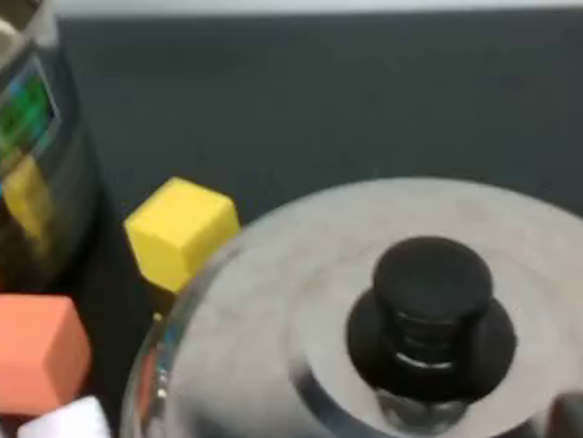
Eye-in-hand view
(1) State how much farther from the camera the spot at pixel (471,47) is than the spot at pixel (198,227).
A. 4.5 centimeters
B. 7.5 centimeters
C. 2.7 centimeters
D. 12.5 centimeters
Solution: D
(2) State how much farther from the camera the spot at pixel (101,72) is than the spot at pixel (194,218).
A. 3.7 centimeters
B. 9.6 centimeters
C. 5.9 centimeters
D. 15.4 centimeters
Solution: D
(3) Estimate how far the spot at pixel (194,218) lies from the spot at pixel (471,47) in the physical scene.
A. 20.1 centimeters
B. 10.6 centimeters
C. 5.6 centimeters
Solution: A
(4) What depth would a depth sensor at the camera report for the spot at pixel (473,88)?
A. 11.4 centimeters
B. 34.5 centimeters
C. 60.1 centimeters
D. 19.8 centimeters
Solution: C
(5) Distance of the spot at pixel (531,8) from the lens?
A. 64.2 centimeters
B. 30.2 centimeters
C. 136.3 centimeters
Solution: A
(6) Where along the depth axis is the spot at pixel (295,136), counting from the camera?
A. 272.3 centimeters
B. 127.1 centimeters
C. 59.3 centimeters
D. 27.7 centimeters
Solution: C
